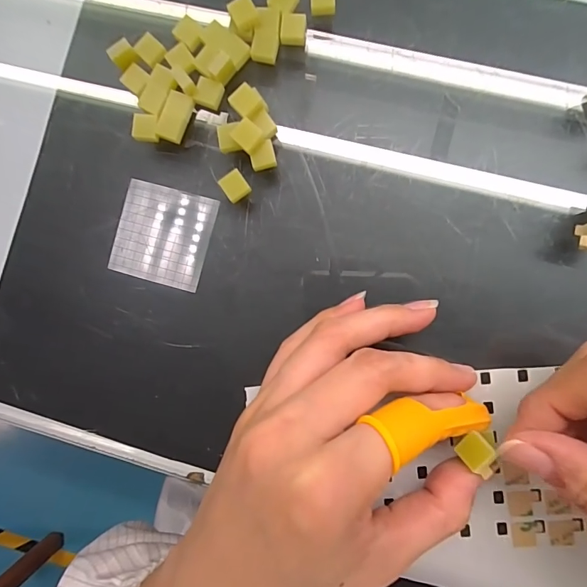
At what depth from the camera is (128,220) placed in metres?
2.304

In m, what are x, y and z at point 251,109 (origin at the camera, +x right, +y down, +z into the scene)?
(-0.017, -0.076, 0.164)

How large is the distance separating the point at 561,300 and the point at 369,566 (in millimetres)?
123

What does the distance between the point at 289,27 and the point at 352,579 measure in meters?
0.210

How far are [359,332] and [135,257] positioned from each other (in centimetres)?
248.9

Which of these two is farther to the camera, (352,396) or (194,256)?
(194,256)

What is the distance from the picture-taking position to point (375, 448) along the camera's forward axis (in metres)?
0.118

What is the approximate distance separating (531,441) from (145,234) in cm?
248.7

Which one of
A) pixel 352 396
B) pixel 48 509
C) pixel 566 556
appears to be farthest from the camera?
pixel 48 509

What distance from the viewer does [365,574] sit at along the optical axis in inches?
5.00

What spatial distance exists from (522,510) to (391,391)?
0.270 ft

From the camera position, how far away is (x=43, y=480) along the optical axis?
1618mm

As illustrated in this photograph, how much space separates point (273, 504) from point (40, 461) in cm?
191.8

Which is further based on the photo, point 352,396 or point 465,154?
point 465,154

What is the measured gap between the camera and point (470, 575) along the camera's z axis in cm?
15.6

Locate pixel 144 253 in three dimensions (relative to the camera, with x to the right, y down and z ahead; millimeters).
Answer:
(-919, -248, 2436)

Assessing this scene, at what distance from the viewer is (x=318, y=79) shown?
0.904m

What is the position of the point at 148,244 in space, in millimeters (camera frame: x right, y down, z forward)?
(-891, -303, 2419)

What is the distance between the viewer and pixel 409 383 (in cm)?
13.7

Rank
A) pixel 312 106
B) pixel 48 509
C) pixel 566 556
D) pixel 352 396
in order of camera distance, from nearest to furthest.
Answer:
pixel 352 396 → pixel 566 556 → pixel 312 106 → pixel 48 509

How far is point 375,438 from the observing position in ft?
0.392

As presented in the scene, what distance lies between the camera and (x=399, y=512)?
139mm

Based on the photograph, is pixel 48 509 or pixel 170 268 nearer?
pixel 48 509
